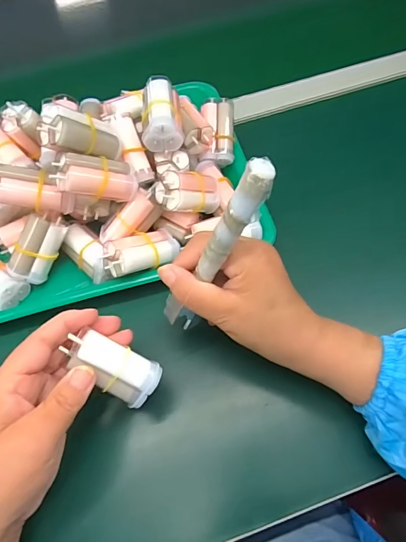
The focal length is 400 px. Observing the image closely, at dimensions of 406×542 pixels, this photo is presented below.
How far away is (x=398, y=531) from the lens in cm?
80.3

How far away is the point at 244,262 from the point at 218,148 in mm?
186

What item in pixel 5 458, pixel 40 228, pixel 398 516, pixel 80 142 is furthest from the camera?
pixel 398 516

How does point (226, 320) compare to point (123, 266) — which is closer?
point (226, 320)

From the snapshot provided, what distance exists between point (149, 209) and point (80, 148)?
79mm

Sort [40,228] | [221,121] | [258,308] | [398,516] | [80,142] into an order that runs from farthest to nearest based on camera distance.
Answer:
1. [398,516]
2. [221,121]
3. [40,228]
4. [80,142]
5. [258,308]

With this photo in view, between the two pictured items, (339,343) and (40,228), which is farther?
(40,228)

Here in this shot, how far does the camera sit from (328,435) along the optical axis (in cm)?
32.9

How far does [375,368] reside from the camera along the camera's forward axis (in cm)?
28.3

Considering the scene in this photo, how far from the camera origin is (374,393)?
285 mm

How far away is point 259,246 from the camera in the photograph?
28.2cm

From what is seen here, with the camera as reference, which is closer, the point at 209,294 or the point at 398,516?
the point at 209,294

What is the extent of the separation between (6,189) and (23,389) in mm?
174

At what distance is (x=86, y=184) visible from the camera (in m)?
0.328

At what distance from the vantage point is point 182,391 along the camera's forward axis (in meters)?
0.369

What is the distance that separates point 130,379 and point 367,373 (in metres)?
0.169

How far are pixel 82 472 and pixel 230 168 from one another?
331 millimetres

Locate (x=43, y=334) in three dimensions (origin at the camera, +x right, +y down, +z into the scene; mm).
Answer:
(-109, 44, 271)

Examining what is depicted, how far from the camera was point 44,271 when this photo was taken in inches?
15.12

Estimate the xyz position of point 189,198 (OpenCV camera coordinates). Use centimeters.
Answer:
(-1.2, -6.4, 35.4)

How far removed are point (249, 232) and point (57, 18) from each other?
5.441 ft

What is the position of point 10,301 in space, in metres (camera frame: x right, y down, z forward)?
(-0.184, 0.029, 0.379)

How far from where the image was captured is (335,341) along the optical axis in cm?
28.5
